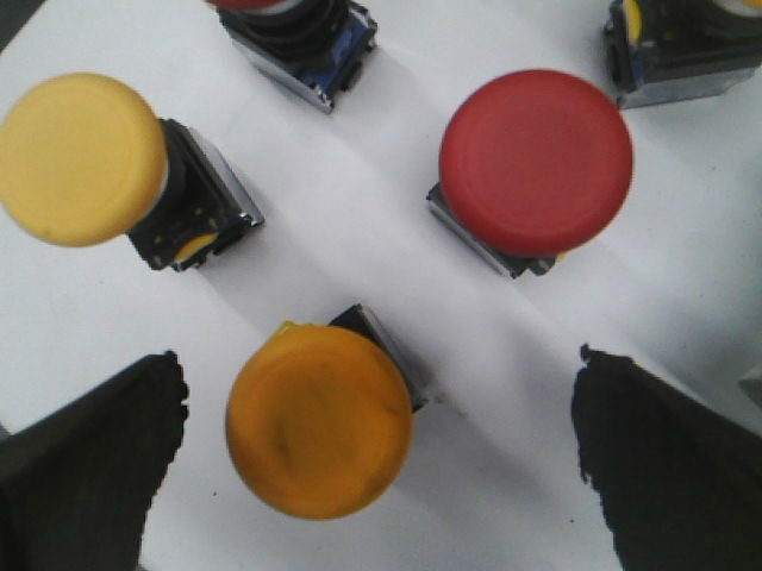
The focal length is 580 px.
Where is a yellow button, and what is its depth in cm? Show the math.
Pixel: (83, 151)
Edge pixels: (83, 74), (83, 245)
Size in pixels = 245 - 74 = 171 px
Real size ≈ 3.7 cm
Distance from the camera = focal length × real size / size in pixels = 580 × 3.7 / 171 = 12.5 cm
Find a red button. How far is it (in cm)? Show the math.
Pixel: (536, 157)
Edge pixels: (439, 163), (632, 163)
Size in pixels = 632 - 439 = 193 px
Real size ≈ 3.8 cm
Distance from the camera = focal length × real size / size in pixels = 580 × 3.8 / 193 = 11.4 cm
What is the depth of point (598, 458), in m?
0.100
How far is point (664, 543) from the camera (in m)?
0.080
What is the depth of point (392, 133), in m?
0.195
